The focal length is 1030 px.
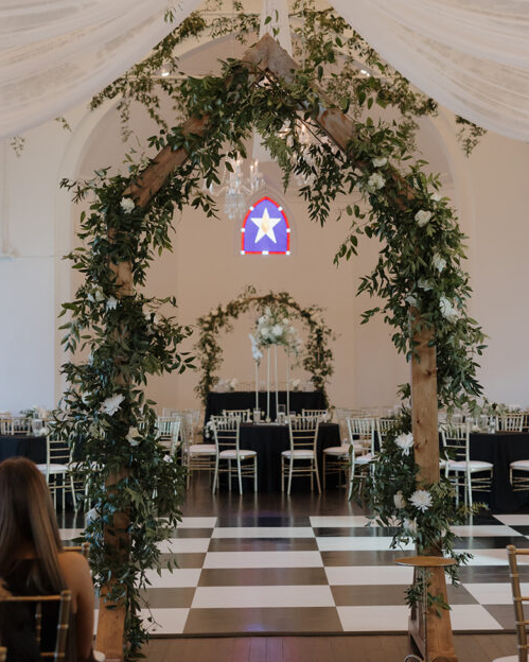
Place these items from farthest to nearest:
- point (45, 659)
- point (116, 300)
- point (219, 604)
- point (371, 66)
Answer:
point (371, 66) → point (219, 604) → point (116, 300) → point (45, 659)

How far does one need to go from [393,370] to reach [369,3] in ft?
45.0

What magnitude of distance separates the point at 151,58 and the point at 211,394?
8.79 m

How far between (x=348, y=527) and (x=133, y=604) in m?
4.67

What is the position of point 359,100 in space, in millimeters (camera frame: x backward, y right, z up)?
(-5236, 487, 1177)

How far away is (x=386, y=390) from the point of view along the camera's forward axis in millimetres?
17453

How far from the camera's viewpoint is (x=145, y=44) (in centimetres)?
412

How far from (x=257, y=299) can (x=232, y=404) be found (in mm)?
1792

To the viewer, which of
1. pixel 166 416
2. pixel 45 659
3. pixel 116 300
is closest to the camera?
pixel 45 659

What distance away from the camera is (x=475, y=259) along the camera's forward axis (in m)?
15.1

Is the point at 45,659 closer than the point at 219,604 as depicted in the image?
Yes

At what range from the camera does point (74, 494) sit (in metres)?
10.2

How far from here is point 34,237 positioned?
49.0ft

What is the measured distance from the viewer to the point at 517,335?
15242 mm

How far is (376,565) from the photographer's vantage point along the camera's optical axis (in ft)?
25.7

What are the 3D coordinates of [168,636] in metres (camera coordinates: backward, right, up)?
(-5.94, -0.55, -1.73)

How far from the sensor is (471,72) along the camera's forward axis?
13.5 ft

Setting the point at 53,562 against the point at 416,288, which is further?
the point at 416,288

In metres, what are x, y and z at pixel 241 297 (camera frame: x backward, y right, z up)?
(-17.56, -0.40, 0.57)

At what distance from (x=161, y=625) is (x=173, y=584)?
1144 mm

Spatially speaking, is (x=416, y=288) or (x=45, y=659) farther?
(x=416, y=288)

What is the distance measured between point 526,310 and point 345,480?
422 cm

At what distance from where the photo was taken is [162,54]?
6539 mm
